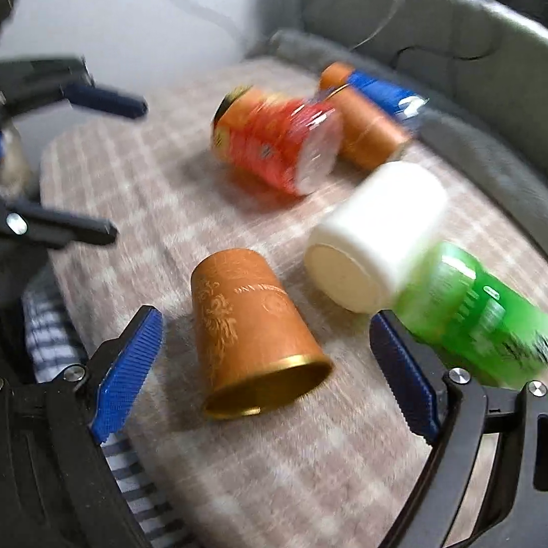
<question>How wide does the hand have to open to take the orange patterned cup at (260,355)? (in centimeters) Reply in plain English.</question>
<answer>The orange patterned cup at (260,355) is roughly 5.8 cm across.</answer>
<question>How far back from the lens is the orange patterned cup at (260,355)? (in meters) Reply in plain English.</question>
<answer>In camera coordinates, the orange patterned cup at (260,355) has a depth of 0.126 m.</answer>
